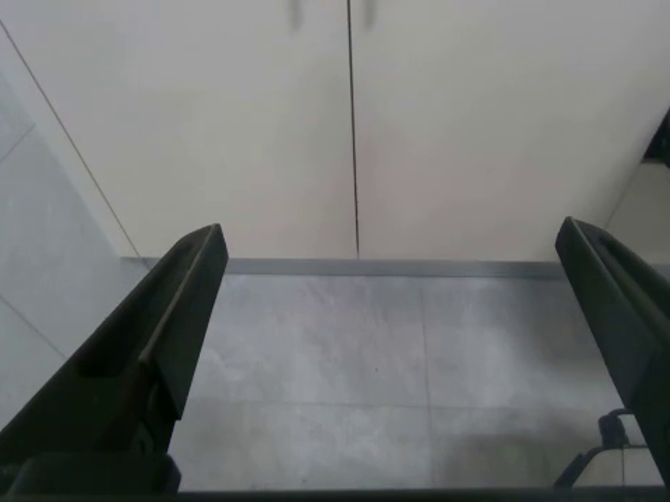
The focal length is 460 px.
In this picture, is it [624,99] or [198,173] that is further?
[198,173]

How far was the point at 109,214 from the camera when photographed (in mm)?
800

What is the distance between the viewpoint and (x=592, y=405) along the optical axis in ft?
2.47

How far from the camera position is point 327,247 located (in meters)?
0.83

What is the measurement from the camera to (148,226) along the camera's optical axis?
81.5 cm

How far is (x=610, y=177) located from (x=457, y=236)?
25.5cm

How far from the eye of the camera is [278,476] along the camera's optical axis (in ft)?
2.38

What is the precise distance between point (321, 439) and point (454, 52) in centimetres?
62.4

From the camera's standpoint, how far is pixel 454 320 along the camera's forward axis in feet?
2.92

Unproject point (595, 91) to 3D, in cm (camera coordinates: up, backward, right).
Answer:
(20.8, -56.5, 33.8)

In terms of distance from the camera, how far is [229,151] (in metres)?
0.68

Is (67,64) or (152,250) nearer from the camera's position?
(67,64)

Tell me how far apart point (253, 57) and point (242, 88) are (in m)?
0.05

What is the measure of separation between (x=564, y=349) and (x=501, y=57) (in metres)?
0.56

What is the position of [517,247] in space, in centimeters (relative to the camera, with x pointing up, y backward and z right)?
(0.6, -80.0, 33.1)

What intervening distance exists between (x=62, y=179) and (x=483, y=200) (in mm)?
667

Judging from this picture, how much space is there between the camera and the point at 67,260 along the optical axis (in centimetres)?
74.6

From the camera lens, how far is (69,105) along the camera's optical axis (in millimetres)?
641

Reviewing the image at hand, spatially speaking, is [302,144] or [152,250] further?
[152,250]

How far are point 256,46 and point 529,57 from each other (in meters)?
0.33

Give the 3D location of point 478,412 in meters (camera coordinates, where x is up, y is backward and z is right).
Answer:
(-0.280, -0.765, 0.249)
